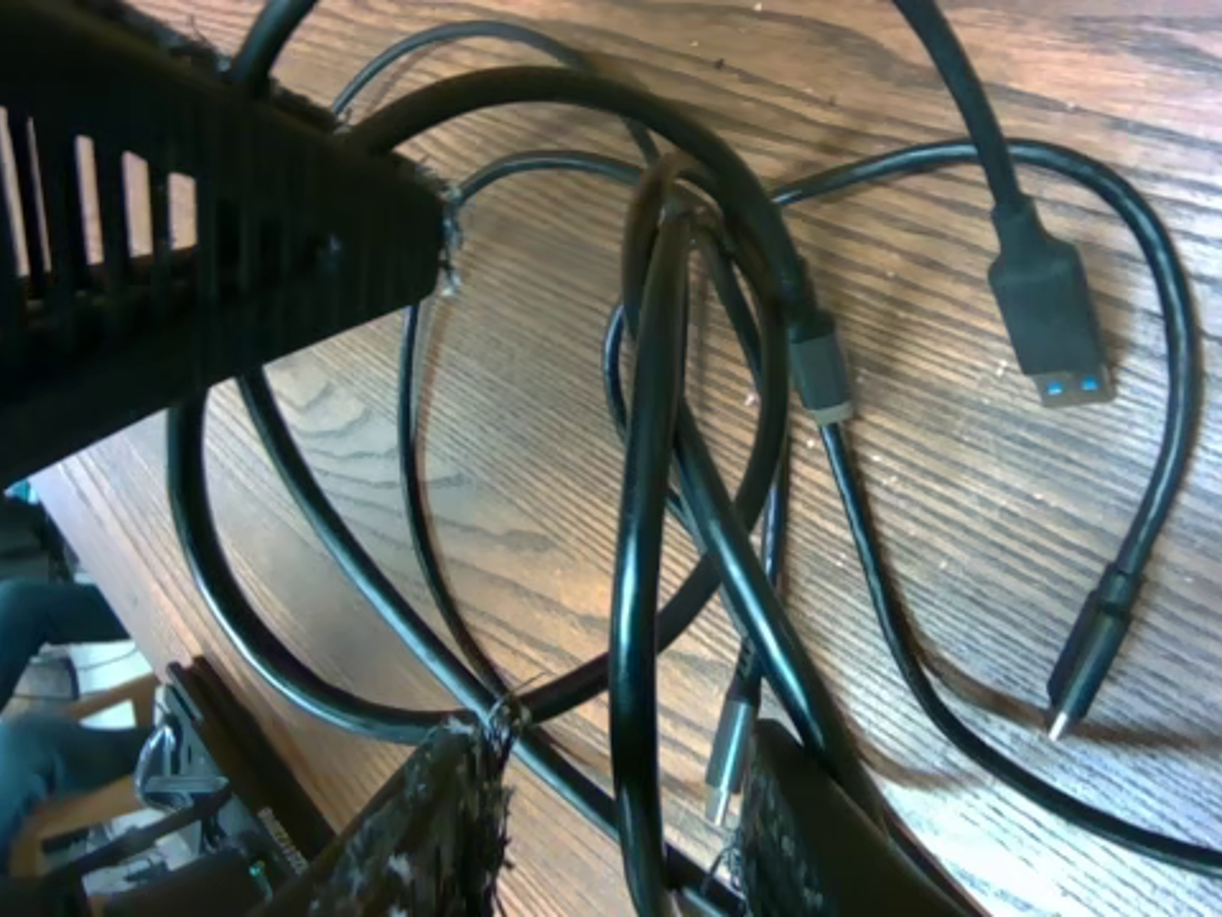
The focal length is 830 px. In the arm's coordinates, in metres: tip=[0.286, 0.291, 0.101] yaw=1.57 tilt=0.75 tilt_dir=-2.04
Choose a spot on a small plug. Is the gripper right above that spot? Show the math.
Small plug: at (1088, 653)
Where the gripper would land: (961, 572)
Gap right in the picture ~ 0.027 m
Gap up in the picture ~ -0.009 m
Picture right, in the arm's axes = (cos(yaw), sin(yaw)) = (cos(1.57), sin(1.57)) = (0.001, 1.000)
Picture up, in the arm's axes = (-sin(yaw), cos(yaw)) = (-1.000, 0.001)
Move = gap right * picture right + gap up * picture up = 0.027 * (0.001, 1.000) + (-0.009) * (-1.000, 0.001) = (0.009, 0.027) m
New position = tip + move = (0.286, 0.291) + (0.009, 0.027) = (0.295, 0.318) m
Length of the move = sqrt(0.009**2 + 0.027**2) = 0.028 m
Lined up (within 0.02 m)? 0.028 >= 0.02, so no
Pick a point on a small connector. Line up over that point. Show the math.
Small connector: at (1037, 271)
Where the gripper would land: (961, 572)
Gap right in the picture ~ 0.019 m
Gap up in the picture ~ 0.061 m
Picture right, in the arm's axes = (cos(yaw), sin(yaw)) = (cos(1.57), sin(1.57)) = (0.001, 1.000)
Picture up, in the arm's axes = (-sin(yaw), cos(yaw)) = (-1.000, 0.001)
Move = gap right * picture right + gap up * picture up = 0.019 * (0.001, 1.000) + 0.061 * (-1.000, 0.001) = (-0.061, 0.019) m
New position = tip + move = (0.286, 0.291) + (-0.061, 0.019) = (0.225, 0.310) m
Length of the move = sqrt((-0.061)**2 + 0.019**2) = 0.064 m
Lined up before the move (within 0.02 m)? 0.064 >= 0.02, so no
